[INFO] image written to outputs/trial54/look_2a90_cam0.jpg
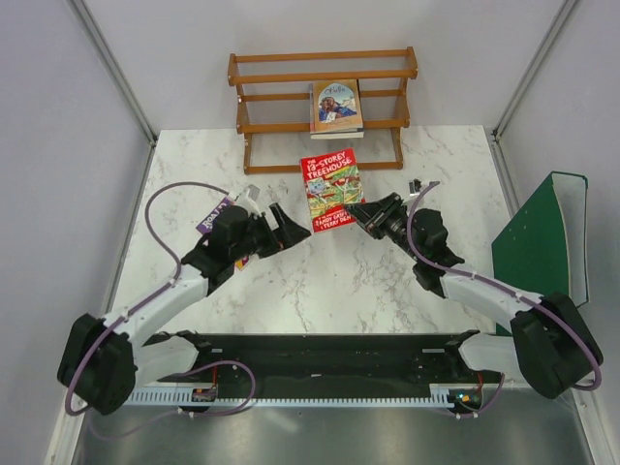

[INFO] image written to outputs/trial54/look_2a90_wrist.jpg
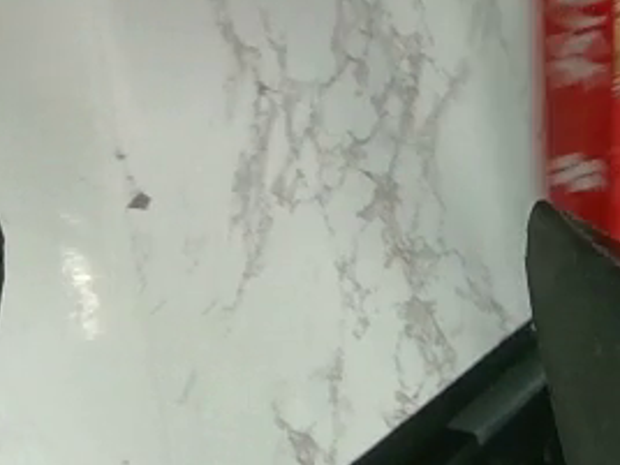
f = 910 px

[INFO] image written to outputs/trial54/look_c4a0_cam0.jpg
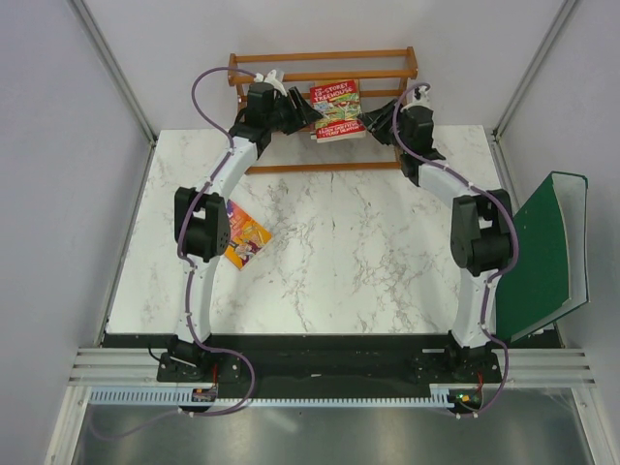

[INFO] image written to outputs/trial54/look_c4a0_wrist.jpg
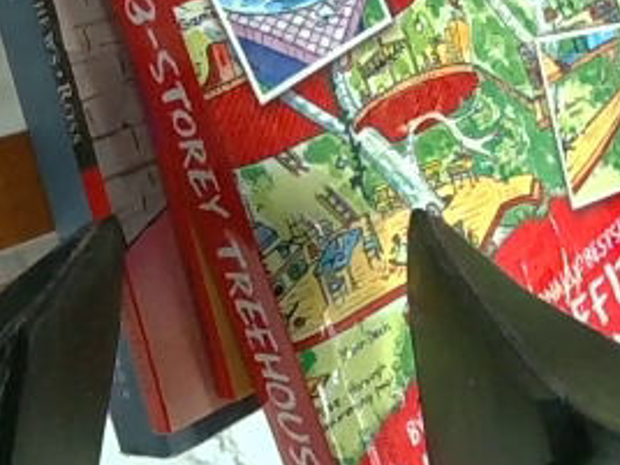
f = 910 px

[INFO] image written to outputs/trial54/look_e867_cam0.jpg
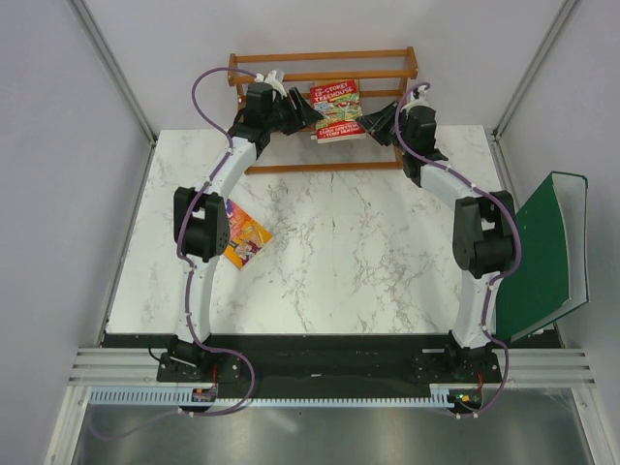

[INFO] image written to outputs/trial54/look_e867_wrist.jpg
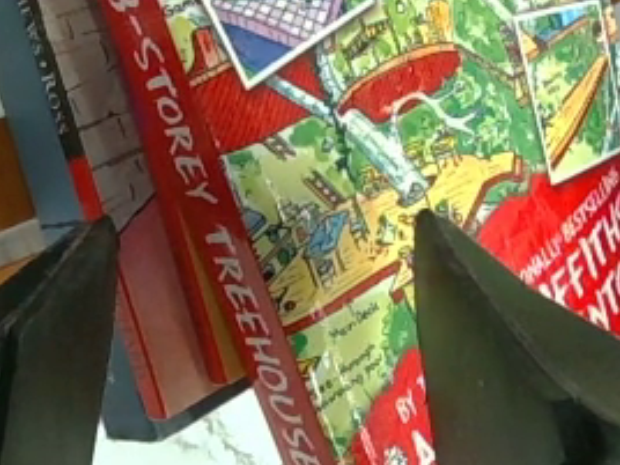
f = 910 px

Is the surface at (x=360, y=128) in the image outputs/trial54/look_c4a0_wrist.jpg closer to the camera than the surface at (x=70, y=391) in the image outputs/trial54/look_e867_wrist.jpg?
No
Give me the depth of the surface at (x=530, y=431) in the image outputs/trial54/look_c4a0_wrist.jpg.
Approx. 7.8 cm
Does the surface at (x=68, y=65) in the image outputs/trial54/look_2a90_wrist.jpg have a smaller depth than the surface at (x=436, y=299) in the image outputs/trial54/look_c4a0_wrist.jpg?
No
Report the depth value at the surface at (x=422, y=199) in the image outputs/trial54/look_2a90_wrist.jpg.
Approx. 46.3 cm
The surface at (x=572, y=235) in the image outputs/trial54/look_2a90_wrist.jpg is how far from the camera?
Approx. 13.1 cm
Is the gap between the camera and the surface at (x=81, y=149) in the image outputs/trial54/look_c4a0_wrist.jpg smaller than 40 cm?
Yes
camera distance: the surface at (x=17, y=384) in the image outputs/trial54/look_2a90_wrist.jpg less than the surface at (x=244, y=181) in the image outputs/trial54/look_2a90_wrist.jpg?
Yes
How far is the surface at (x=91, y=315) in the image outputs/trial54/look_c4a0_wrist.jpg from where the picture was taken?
Approx. 12.4 cm
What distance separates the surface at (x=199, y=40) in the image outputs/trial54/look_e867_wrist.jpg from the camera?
Approx. 14.0 cm
